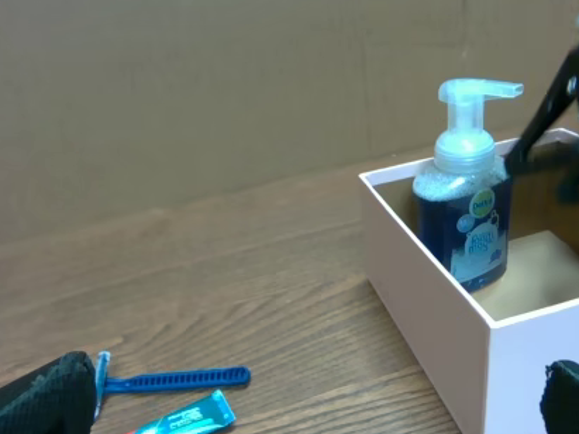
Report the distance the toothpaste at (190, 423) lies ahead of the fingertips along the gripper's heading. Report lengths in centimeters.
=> Around 12.7cm forward.
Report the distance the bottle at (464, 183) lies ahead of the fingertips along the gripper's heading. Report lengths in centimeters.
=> Around 22.4cm forward.
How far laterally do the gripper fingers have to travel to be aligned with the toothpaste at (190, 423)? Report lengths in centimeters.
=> 8.3cm to the left or so.
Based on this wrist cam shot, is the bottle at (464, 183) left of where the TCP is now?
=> no
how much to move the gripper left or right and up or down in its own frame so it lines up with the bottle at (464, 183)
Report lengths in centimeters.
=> Shift 9.8cm to the right and 4.9cm down.
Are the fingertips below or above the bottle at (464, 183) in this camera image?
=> In the camera image, the fingertips are below the bottle at (464, 183).
